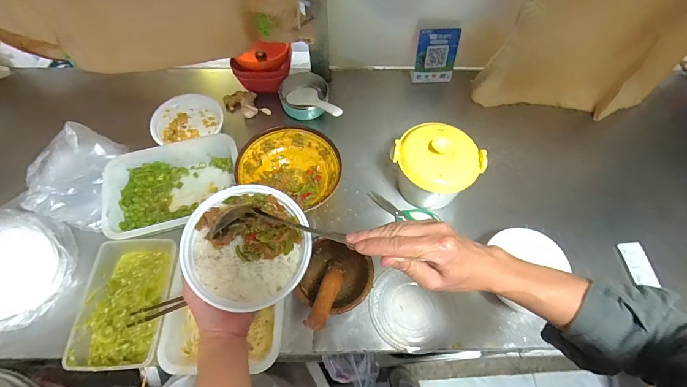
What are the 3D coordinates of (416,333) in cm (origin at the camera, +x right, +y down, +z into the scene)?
(14.4, 27.5, 68.8)

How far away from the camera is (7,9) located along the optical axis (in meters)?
0.816

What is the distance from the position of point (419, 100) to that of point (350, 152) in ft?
1.163

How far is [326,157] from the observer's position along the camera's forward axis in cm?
81.5

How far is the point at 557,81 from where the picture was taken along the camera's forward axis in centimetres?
95.0

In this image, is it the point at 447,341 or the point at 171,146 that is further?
the point at 171,146

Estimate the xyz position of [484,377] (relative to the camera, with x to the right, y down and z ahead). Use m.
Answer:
(0.538, 0.700, 1.326)

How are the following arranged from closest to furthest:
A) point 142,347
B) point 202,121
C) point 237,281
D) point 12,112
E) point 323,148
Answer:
point 237,281
point 142,347
point 323,148
point 202,121
point 12,112

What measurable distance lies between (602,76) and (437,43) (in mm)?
429

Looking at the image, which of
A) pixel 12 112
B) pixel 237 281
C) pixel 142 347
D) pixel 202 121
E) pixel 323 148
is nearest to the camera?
pixel 237 281

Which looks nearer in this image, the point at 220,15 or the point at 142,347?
the point at 142,347

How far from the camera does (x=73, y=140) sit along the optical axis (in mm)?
782

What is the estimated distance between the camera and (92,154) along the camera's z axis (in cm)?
79.5

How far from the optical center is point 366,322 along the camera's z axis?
0.694m

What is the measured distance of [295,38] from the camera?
2.687 feet

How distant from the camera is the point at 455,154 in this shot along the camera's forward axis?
0.712m

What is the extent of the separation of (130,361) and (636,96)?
54.14 inches

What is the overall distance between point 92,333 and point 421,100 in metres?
0.970

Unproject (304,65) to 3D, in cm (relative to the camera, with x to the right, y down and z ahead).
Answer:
(-11.5, -37.9, 103.4)

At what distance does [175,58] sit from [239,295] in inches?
31.76

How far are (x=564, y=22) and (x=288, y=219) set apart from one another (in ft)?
2.828

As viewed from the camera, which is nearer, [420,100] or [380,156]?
[380,156]

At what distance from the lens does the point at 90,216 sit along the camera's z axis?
74.9cm
